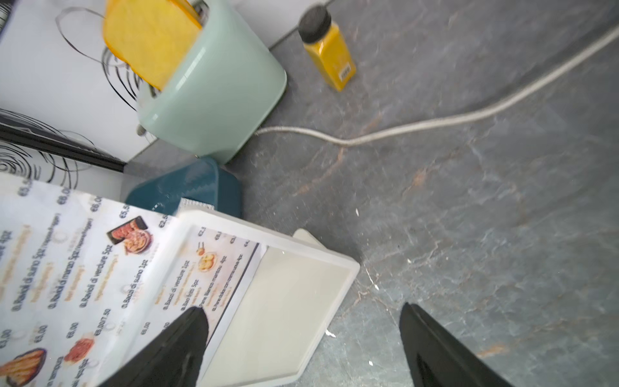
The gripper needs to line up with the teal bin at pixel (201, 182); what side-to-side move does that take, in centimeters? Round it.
22 centimeters left, more or less.
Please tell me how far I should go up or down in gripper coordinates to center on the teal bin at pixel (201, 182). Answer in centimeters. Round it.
Go 10 centimeters down.
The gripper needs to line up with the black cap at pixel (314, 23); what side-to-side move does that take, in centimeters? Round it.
1 centimeter right, more or less.
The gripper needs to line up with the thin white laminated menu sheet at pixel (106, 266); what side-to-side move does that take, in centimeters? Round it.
12 centimeters left, more or less.
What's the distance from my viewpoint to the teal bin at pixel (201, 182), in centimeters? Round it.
It's about 46 centimeters away.
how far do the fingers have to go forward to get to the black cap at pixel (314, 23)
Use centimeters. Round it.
Approximately 27 centimeters.
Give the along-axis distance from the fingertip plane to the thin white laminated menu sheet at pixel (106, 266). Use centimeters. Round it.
Close to 4 centimeters.
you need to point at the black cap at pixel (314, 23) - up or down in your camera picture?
Needs to go up.
